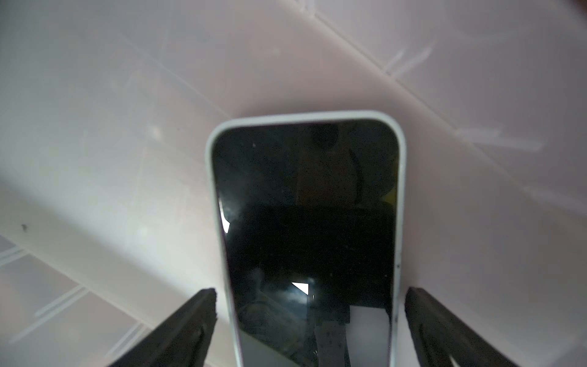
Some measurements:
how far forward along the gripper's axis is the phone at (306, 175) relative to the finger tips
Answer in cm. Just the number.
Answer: 1.4
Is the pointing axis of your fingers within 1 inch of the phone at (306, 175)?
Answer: no
